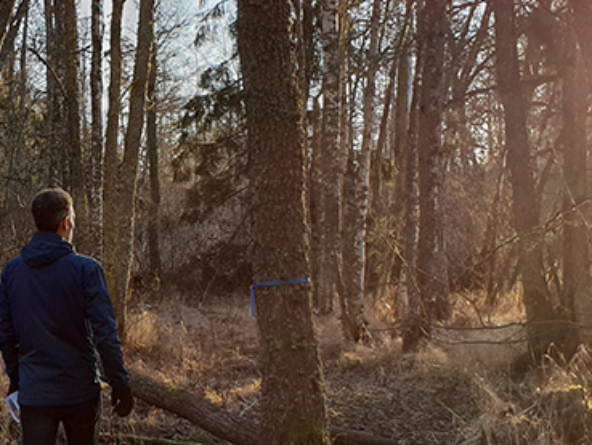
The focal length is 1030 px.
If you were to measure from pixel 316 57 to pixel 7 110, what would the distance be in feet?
32.1

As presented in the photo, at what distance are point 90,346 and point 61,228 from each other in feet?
2.21

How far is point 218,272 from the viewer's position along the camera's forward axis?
28212mm

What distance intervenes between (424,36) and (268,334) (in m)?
8.39

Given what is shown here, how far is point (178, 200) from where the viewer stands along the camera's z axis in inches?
1464

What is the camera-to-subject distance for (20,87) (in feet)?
83.1

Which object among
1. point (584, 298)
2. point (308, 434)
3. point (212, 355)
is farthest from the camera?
point (212, 355)

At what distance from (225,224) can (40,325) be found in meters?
26.4

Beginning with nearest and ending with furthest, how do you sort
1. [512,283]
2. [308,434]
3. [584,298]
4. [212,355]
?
[308,434]
[584,298]
[212,355]
[512,283]

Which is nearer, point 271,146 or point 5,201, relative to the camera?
point 271,146

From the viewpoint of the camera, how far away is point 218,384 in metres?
12.6

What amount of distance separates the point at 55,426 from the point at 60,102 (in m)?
17.0

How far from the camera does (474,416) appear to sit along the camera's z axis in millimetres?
11200

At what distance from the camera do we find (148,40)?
40.1ft

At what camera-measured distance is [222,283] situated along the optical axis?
28529mm

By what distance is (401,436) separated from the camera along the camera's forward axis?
1050cm

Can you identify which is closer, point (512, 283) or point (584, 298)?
point (584, 298)

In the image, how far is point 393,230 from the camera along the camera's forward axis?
18916 mm

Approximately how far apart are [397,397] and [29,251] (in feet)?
24.7

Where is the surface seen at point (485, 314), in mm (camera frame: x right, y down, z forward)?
(2848, 1463, 17586)

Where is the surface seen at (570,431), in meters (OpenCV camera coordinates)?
(1.63, 1.30, 7.02)

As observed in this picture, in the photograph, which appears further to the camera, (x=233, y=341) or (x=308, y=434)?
(x=233, y=341)

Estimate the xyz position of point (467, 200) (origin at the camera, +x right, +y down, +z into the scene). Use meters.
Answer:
(4.30, -0.57, 29.33)
